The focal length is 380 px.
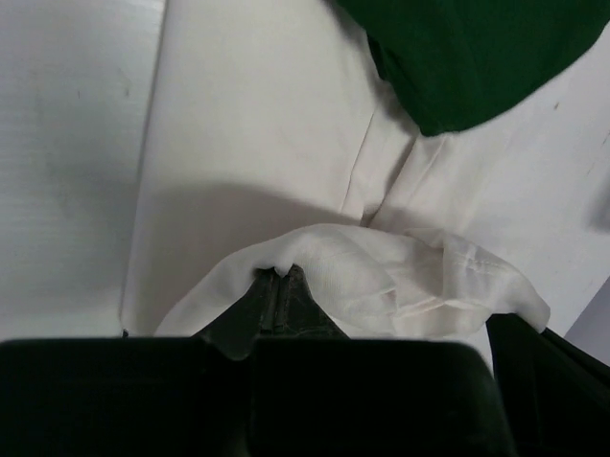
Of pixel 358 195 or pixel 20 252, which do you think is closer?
pixel 20 252

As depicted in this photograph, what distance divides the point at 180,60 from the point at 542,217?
377 mm

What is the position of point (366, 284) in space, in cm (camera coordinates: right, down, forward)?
(2.8, 2.5, 17.1)

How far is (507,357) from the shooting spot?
0.755 feet

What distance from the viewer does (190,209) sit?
197mm

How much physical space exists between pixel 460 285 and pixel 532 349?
5.7 centimetres

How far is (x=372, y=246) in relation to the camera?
0.217 meters

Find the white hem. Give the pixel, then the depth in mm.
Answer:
(316, 258), 165 mm

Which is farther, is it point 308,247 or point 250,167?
point 250,167

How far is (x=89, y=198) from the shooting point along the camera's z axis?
0.559ft

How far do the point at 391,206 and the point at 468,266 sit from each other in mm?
65

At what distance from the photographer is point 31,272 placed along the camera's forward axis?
175 millimetres

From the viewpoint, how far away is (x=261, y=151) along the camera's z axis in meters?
0.199

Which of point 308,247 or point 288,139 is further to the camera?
point 288,139

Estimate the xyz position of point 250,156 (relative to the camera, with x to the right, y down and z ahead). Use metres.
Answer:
(-0.028, -0.038, 0.198)

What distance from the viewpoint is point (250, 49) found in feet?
0.560

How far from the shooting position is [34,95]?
142mm

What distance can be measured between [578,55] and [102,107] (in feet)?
0.869
